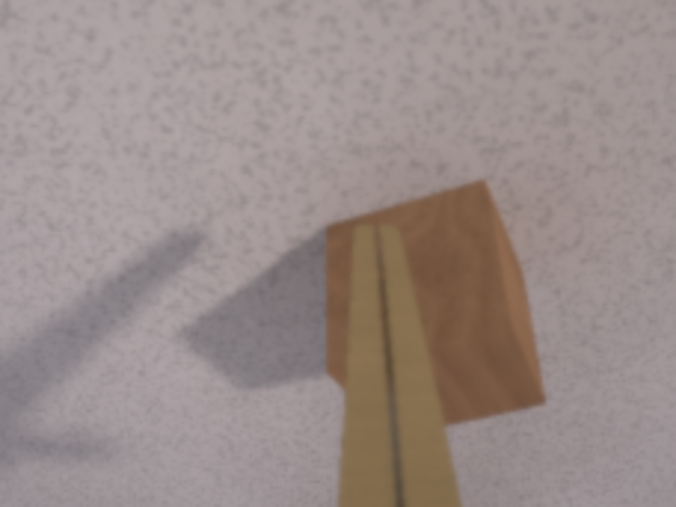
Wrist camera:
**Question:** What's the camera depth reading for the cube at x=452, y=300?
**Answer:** 14.4 centimeters

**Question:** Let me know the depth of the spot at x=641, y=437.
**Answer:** 28.8 centimeters

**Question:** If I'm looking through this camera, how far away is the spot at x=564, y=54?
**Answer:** 13.0 centimeters

